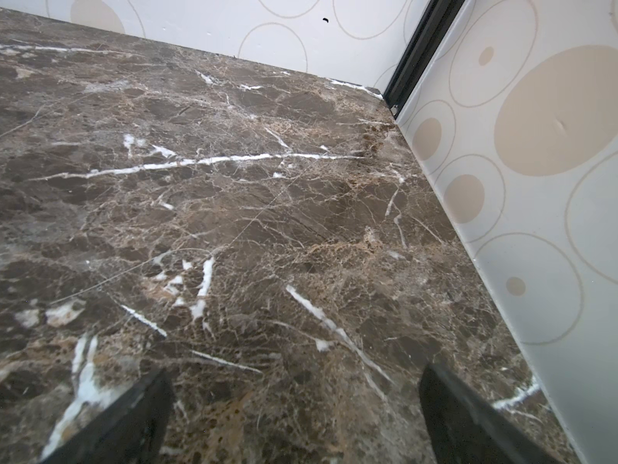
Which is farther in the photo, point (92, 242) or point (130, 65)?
point (130, 65)

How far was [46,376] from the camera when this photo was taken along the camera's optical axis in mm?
119

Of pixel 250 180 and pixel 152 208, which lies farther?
pixel 250 180

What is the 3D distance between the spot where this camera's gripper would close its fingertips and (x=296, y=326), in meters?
0.073

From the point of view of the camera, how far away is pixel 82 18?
308 millimetres

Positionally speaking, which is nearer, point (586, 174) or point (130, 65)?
point (586, 174)

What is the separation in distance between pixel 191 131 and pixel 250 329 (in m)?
0.180

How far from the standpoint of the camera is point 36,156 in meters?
0.179

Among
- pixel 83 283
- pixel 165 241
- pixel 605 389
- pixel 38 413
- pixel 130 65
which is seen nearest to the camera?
pixel 38 413

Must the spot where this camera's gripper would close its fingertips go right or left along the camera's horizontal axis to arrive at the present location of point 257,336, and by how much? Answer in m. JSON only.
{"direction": "left", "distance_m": 0.028}

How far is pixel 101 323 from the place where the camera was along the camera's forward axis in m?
0.137

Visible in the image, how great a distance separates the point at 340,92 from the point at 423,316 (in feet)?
0.972

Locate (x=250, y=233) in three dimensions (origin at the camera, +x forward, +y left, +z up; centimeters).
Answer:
(19.6, 4.5, -0.1)

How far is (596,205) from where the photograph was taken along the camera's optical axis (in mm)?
227

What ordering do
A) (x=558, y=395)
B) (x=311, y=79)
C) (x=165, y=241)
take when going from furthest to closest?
(x=311, y=79) → (x=558, y=395) → (x=165, y=241)

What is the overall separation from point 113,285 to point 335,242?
0.503ft

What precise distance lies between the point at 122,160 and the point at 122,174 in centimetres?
1.5

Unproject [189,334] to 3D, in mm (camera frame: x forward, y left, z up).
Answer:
(147, 69, -55)

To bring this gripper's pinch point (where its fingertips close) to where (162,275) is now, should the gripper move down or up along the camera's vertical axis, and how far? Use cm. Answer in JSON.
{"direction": "up", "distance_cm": 2.5}

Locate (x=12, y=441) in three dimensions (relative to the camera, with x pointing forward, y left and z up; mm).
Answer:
(105, 126, -82)

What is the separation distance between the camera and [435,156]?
0.385m

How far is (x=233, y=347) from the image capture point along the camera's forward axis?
0.150m

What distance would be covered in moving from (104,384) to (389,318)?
17.2cm

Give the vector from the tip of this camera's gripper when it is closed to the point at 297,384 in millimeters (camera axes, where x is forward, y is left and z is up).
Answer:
(55, 3, -31)

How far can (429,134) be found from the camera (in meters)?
0.397

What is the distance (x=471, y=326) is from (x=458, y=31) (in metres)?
0.367

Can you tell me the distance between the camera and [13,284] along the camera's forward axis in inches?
5.28
